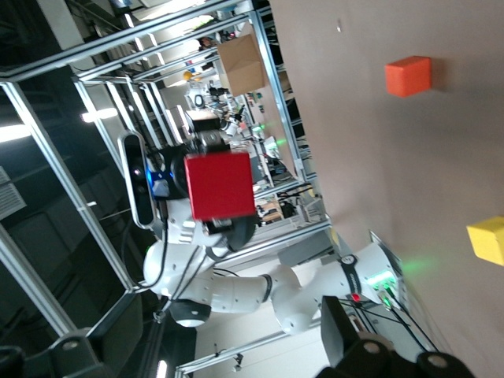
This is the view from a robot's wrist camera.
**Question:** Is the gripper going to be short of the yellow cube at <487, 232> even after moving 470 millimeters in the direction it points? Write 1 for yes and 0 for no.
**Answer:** 0

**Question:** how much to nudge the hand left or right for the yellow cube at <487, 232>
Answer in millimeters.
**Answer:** 333 right

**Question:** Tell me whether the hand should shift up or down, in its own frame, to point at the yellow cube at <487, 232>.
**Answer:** down

